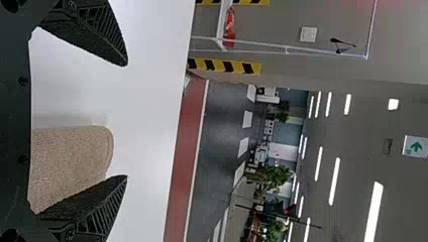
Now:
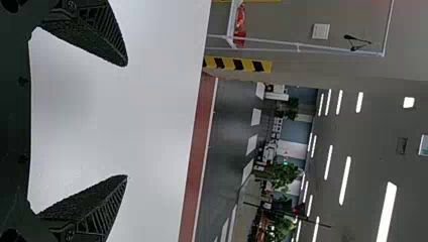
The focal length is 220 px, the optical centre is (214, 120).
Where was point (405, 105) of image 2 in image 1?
[390, 107]
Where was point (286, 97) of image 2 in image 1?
[277, 100]
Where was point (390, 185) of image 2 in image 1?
[376, 184]
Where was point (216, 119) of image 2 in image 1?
[207, 121]
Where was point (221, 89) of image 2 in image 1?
[212, 91]
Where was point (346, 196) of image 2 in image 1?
[336, 196]
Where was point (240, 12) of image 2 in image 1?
[230, 15]
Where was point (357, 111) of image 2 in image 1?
[346, 113]
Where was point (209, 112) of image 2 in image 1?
[200, 114]
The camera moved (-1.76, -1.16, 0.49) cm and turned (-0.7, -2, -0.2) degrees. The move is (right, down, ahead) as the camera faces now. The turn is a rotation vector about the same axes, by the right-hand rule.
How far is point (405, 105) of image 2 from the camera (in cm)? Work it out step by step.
In image 1: (390, 107)
Lens distortion: small
Corrected for the turn = (390, 107) rotated by (0.7, 2, 0.2) degrees = (403, 105)
Disparity in x = 403 − 405 = -2 px, too small to triangulate
Estimated depth ≈ 326.0 cm
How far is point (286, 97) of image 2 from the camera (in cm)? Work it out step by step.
In image 1: (277, 100)
Lens distortion: small
Corrected for the turn = (277, 100) rotated by (0.7, 2, 0.2) degrees = (286, 97)
Disparity in x = 286 − 286 = 0 px, too small to triangulate
Estimated depth ≈ 878.8 cm
